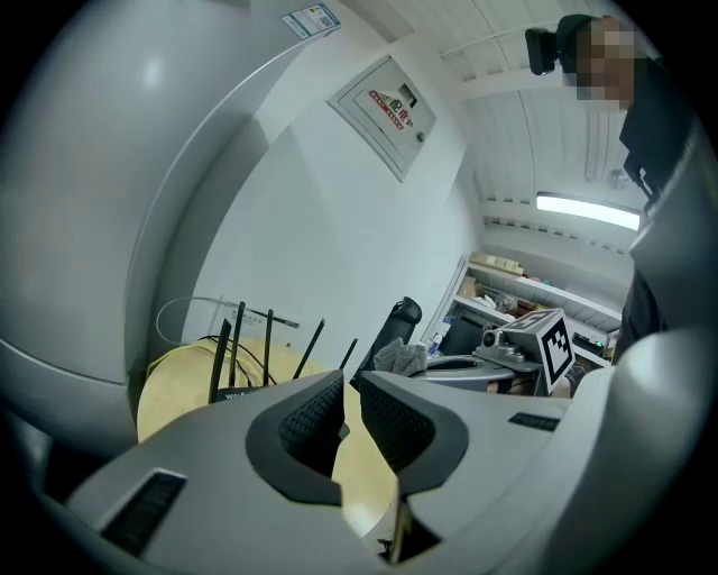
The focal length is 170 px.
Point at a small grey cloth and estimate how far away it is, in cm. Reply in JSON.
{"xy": [397, 358], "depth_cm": 14.9}
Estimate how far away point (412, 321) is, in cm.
133.7
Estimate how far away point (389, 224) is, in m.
0.784
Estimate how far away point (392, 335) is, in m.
1.237
